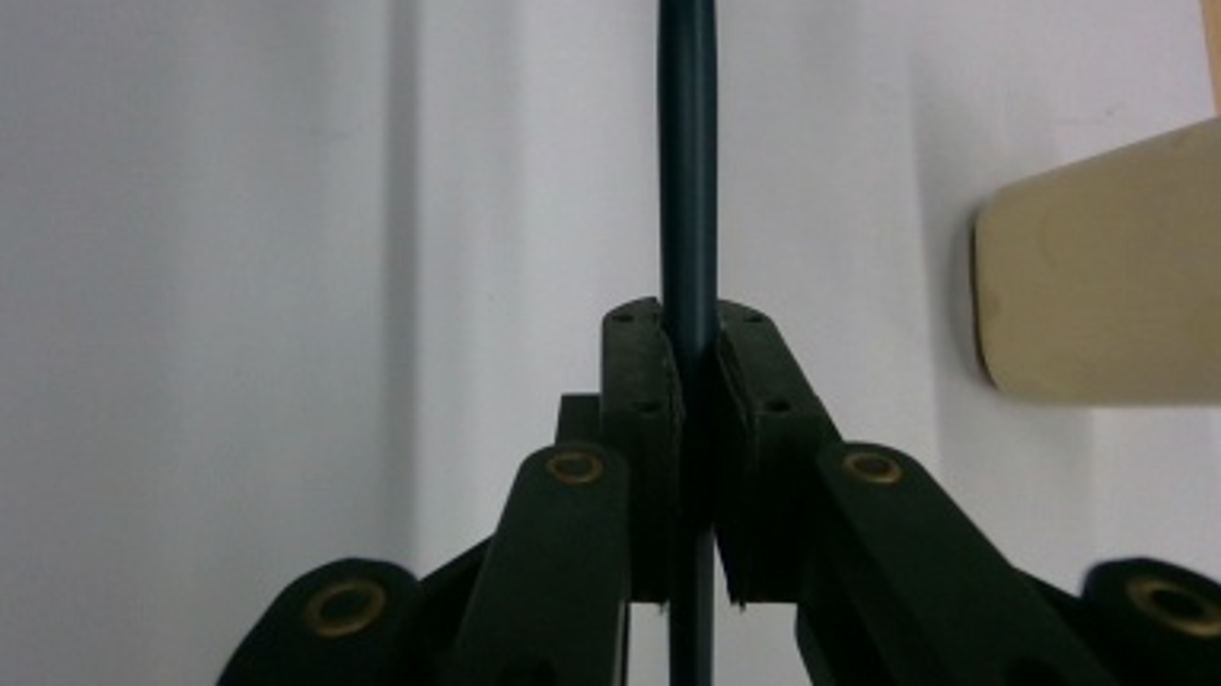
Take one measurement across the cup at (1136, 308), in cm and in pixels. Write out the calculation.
Physical size ≈ 7.9 cm
Opposite edges: (1136, 145), (1136, 403)
Size in the image = 403 - 145 = 258 px
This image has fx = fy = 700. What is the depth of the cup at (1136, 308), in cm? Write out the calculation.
Depth = focal length × physical size / size in the image = 700 × 7.9 / 258 = 21.4 cm
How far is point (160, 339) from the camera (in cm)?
14.5
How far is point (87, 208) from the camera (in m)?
0.142
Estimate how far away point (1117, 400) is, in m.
0.218
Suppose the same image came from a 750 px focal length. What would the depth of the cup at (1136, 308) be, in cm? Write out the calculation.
Depth = focal length × physical size / size in the image = 750 × 7.9 / 258 = 23.0 cm
